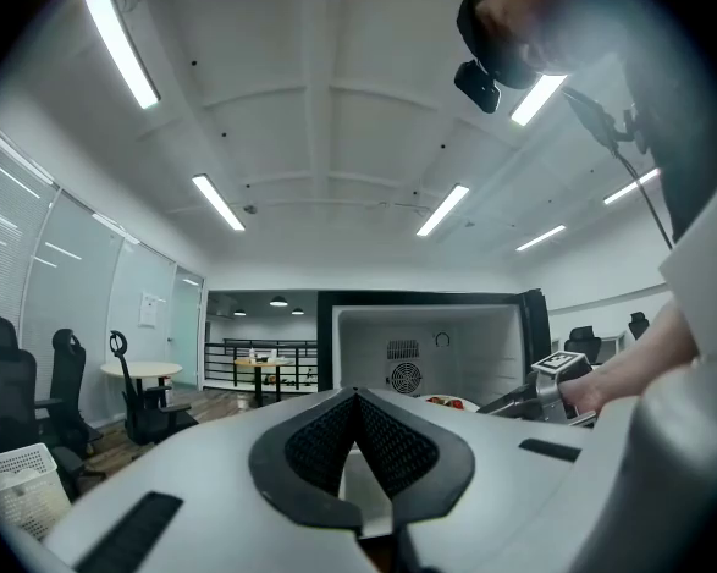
dist pixel [453, 260] to pixel [450, 208] (feet) = 7.6
pixel [453, 260] z-depth (feet) = 14.4
depth of pixel [381, 238] (feet) = 13.7
camera depth of pixel [358, 216] (feet) = 12.9
estimated depth of pixel [450, 208] (feet) = 7.8
distance camera to pixel [448, 178] (feet) = 9.3
pixel [380, 211] ↔ pixel [441, 227] distance (feet) = 5.0
